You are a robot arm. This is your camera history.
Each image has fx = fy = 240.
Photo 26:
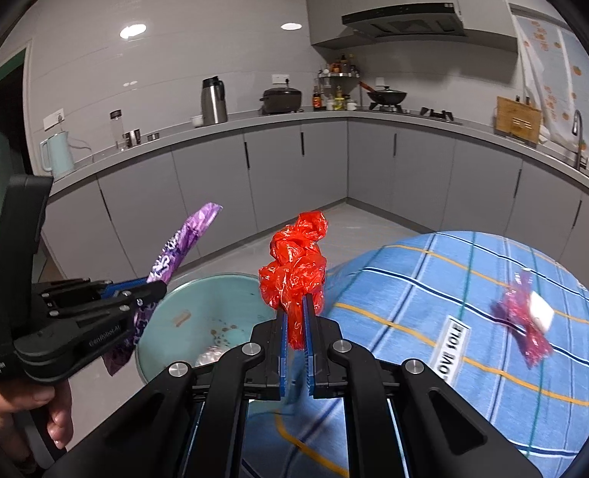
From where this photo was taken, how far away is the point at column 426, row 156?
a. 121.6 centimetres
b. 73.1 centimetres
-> a
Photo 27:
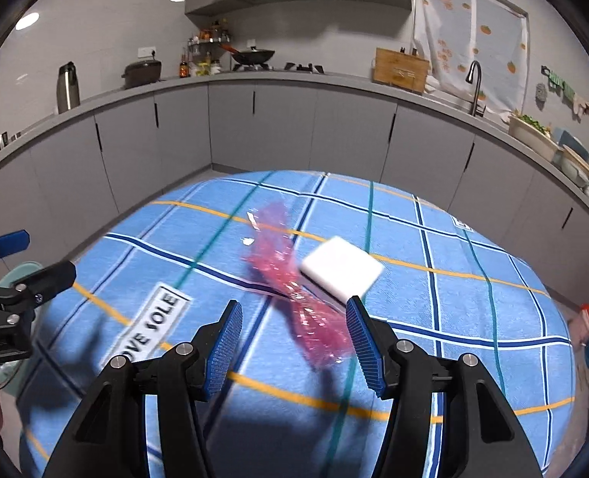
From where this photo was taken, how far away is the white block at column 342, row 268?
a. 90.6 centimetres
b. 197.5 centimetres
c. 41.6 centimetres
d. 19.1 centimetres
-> d
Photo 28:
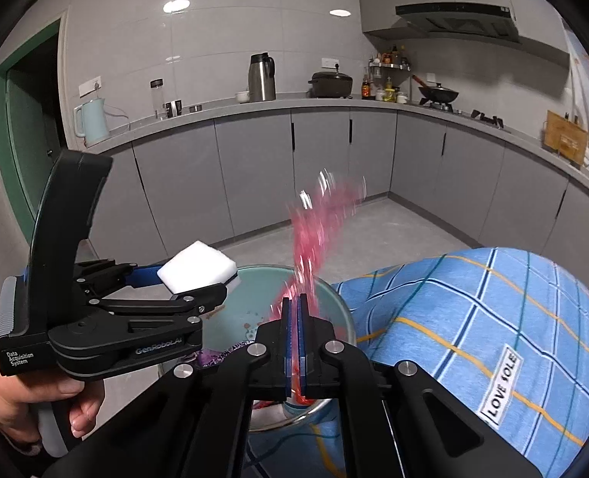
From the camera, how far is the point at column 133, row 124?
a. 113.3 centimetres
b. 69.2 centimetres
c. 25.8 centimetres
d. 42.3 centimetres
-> a
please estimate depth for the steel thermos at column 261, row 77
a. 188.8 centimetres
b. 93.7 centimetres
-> b
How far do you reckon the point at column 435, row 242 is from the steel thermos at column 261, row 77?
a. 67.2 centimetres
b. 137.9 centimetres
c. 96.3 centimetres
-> b
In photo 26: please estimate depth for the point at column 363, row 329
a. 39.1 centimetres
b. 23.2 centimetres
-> b
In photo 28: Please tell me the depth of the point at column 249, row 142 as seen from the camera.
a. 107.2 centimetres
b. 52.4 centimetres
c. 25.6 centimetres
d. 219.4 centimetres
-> a
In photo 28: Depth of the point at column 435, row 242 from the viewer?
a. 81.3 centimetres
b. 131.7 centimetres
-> b
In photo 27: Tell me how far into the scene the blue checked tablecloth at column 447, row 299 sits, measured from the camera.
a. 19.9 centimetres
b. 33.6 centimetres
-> a
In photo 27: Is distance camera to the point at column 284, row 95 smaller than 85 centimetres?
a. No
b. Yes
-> a
